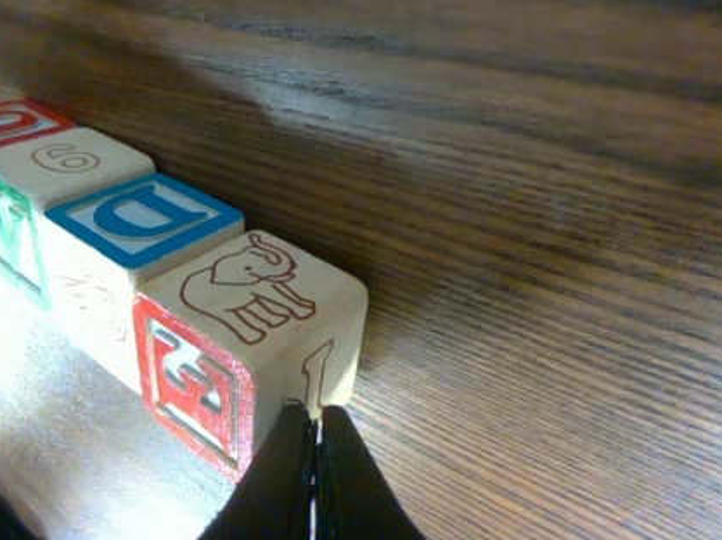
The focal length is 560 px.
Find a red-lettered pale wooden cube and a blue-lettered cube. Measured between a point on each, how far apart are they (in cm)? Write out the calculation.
Red-lettered pale wooden cube: pixel (251, 315), depth ≈ 9.1 cm
Blue-lettered cube: pixel (139, 227), depth ≈ 10.7 cm
Difference in the image plane ≈ 2.7 cm
Depth difference = 10.7 − 9.1 = 1.6 cm
Total distance = √(difference in the image plane² + depth difference²) = √(2.7² + 1.6²) = 3.1 cm
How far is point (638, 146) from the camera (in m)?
0.071
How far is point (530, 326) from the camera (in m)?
0.089
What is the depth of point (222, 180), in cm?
12.1
